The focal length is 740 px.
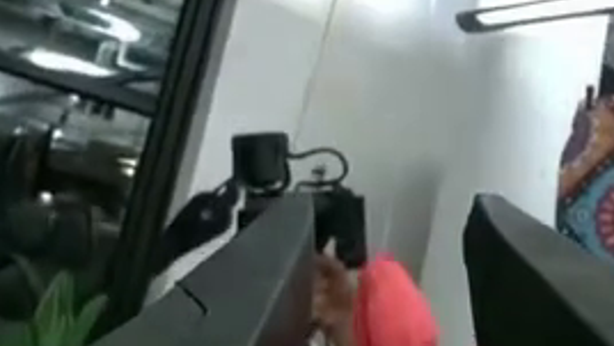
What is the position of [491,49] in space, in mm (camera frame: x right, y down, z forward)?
(911, -613, 3601)

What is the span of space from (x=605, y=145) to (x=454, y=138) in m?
1.651

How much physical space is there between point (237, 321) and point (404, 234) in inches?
144.51

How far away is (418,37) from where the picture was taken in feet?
11.876

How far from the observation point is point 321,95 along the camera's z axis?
3446mm

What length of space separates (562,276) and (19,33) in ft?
11.967

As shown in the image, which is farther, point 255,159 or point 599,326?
point 255,159

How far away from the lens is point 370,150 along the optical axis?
357.8cm

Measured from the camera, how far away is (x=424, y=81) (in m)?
3.663

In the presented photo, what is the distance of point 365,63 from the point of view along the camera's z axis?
3.523 meters

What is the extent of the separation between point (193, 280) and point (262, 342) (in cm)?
1.3

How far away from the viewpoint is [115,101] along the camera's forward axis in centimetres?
360.2

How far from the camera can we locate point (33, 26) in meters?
3.423

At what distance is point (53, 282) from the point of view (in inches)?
20.75

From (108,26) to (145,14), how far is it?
0.186m

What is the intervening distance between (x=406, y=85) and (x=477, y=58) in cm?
42.6

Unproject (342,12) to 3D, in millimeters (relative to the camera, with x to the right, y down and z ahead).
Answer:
(169, -761, 3454)

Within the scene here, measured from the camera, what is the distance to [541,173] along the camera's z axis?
3.362 meters

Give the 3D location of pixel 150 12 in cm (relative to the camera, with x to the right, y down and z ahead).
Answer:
(-77.0, -79.3, 361.5)
